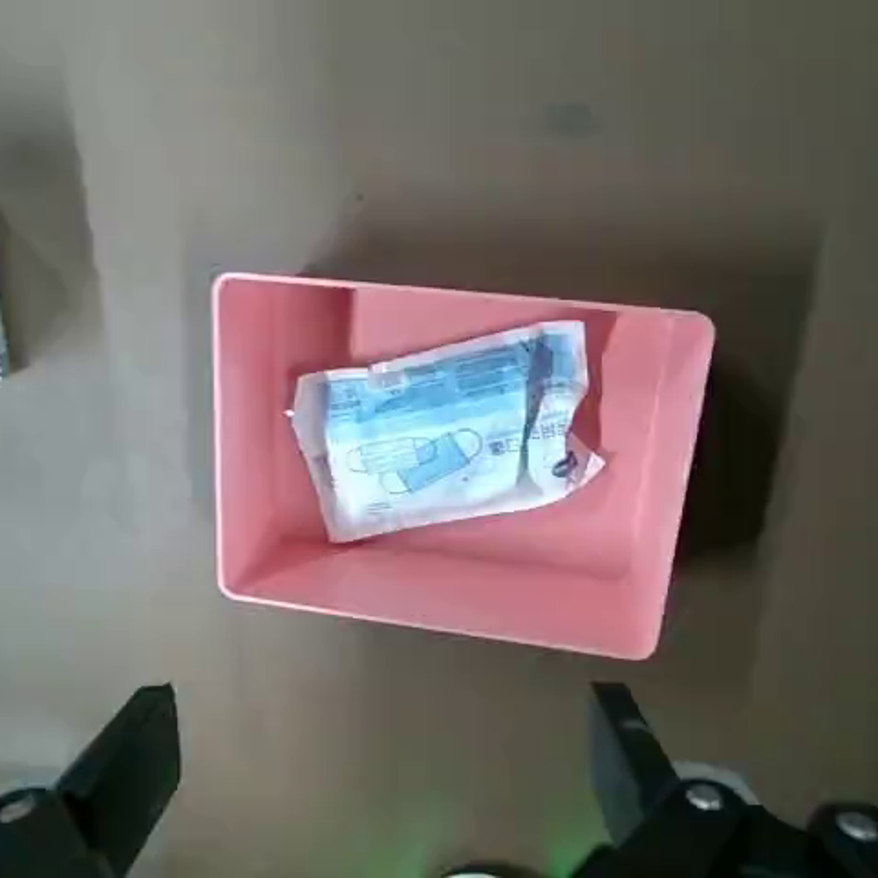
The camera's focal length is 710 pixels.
I need the distance between the fingertips and the pink box at (463, 617). [cm] Number only. 37.5
